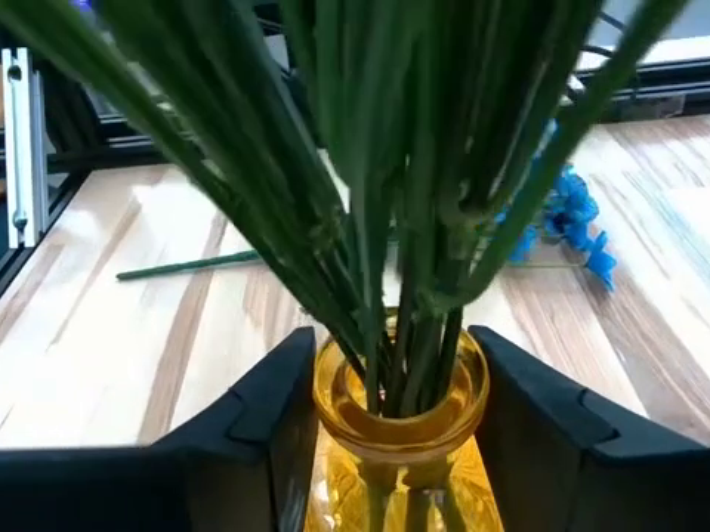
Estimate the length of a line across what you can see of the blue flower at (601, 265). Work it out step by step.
Actual span: about 2.9 cm
Edge pixels: (593, 241), (610, 290)
Apparent span = sqrt((610 - 593)^2 + (290 - 241)^2) = 52 px
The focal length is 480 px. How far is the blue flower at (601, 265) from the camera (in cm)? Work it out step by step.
Depth = focal length * actual span / apparent span = 480 * 2.9 / 52 = 26.8 cm
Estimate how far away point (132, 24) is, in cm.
4.6
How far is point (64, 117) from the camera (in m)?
0.403
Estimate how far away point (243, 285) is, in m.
0.302
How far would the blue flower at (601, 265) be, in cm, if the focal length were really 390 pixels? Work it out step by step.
Depth = focal length * actual span / apparent span = 390 * 2.9 / 52 = 21.8 cm
